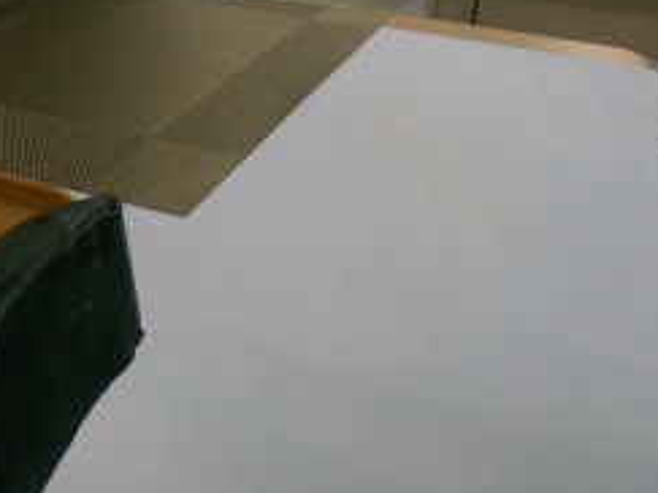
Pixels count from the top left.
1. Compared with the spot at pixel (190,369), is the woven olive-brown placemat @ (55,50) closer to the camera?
no
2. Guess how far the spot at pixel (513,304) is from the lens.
About 20.2 cm.
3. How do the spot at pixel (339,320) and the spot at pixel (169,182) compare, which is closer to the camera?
Closer: the spot at pixel (339,320)
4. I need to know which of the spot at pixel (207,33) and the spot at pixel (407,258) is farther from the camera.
It would be the spot at pixel (207,33).
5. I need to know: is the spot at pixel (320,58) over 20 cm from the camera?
yes
